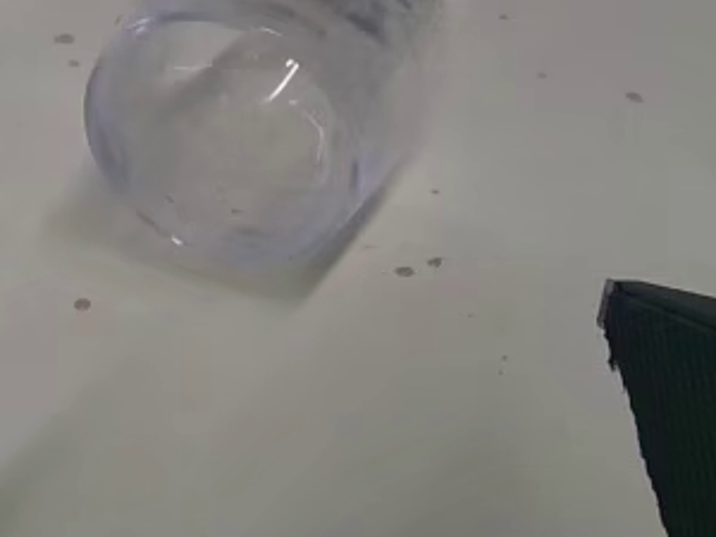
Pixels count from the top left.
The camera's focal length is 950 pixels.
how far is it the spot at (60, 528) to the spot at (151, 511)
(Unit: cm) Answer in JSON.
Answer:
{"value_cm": 1.5}
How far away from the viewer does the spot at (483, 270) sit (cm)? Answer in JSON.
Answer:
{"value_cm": 21.7}
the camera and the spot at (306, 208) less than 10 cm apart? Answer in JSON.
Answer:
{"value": false}
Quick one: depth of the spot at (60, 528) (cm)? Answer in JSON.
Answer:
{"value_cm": 15.1}
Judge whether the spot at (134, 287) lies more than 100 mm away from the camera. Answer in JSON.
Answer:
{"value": true}
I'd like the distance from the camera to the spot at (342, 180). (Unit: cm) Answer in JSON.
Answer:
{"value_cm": 21.0}
